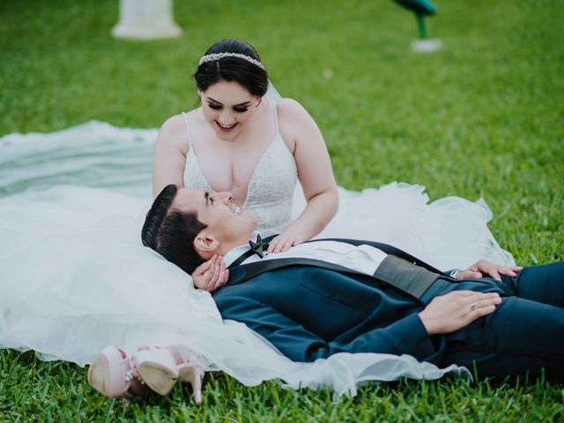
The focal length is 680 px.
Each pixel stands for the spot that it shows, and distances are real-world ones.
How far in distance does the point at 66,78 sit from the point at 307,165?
6805mm

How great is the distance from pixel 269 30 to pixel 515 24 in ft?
14.0

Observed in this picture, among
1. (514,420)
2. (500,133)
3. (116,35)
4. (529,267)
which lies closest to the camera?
(514,420)

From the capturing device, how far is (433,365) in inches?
112

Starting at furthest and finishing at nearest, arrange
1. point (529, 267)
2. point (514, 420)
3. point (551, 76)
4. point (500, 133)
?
1. point (551, 76)
2. point (500, 133)
3. point (529, 267)
4. point (514, 420)

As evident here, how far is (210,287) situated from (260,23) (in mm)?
10606

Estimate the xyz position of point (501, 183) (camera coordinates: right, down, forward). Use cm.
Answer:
(176, -22, 546)

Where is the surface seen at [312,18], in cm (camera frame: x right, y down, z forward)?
(60, -380, 1347)

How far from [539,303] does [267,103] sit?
2003 millimetres

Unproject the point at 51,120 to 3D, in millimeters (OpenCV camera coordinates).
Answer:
(-2650, -1049, 7852)

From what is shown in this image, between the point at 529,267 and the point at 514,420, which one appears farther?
the point at 529,267

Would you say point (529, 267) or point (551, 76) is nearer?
point (529, 267)

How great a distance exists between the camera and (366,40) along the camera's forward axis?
11430 mm

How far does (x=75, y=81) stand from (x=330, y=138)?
445cm

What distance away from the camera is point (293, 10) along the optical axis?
47.5 ft

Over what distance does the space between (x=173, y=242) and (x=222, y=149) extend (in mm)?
838

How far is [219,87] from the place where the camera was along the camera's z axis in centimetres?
353

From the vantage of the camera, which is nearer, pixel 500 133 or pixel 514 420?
pixel 514 420

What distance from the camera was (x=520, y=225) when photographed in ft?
15.4

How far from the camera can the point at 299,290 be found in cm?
309

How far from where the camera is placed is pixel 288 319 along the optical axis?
3135 mm

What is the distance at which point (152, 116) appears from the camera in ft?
25.8

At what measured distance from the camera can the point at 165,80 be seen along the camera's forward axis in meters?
9.48
